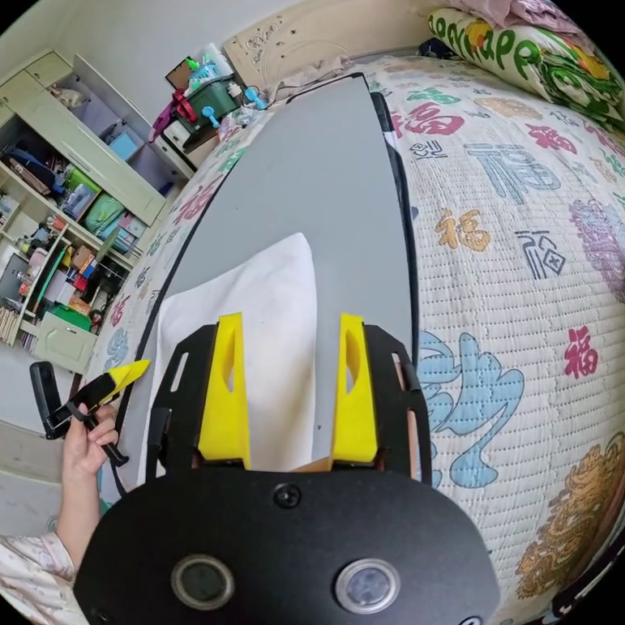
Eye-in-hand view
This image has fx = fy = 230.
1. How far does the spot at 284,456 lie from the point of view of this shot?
Depth: 0.373 m.
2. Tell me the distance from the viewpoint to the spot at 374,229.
0.600 m or so.
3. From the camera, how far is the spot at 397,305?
The spot at 397,305 sits about 0.475 m away.
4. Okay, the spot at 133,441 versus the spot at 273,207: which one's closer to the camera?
Looks like the spot at 133,441.
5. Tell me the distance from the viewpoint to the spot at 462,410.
Somewhere near 0.366 m.
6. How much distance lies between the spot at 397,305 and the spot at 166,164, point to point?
Somewhere around 6.993 m.
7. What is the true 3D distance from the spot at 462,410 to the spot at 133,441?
About 0.979 m apart.
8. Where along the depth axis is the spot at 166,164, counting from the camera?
Approximately 4.650 m.
